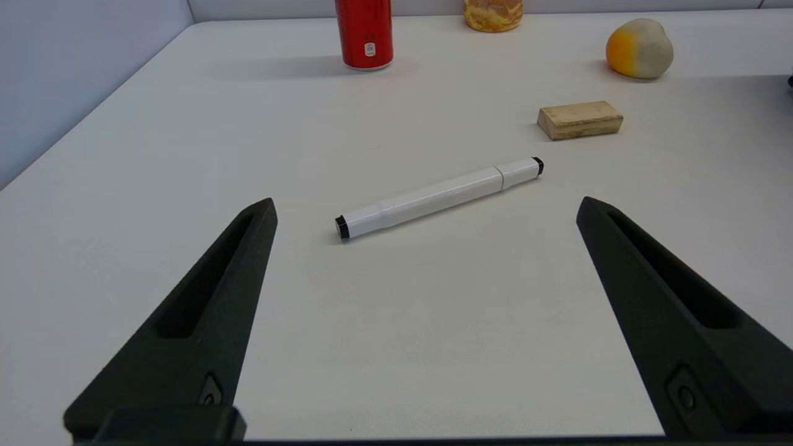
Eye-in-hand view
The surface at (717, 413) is 10.7 cm above the tabletop.
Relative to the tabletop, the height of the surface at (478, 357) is 0.0 cm.
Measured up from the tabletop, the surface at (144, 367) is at 11.8 cm.
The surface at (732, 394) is 11.3 cm above the tabletop.
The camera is 18.0 cm above the tabletop.
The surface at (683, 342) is 10.9 cm above the tabletop.
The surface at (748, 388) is 11.6 cm above the tabletop.
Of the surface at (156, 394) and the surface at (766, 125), the surface at (156, 394) is higher.
